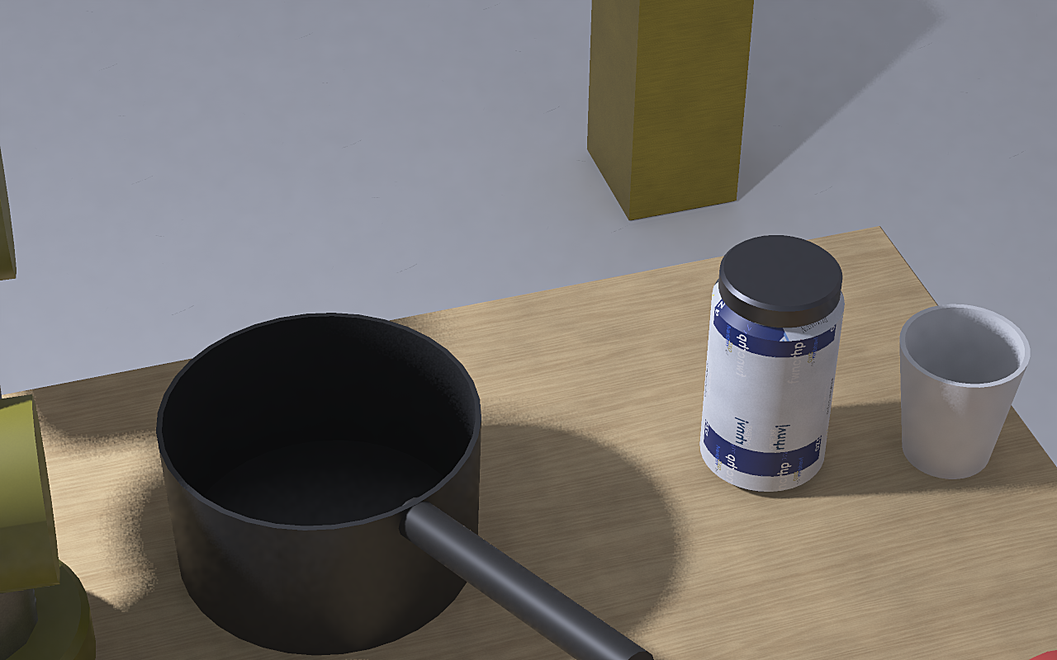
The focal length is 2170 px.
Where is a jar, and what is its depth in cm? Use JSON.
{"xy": [771, 362], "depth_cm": 116.4}
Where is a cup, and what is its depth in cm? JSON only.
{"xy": [952, 411], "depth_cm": 120.0}
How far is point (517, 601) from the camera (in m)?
1.021
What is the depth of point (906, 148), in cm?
277.0
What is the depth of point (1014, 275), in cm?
257.0
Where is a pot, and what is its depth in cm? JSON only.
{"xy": [334, 460], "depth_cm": 124.3}
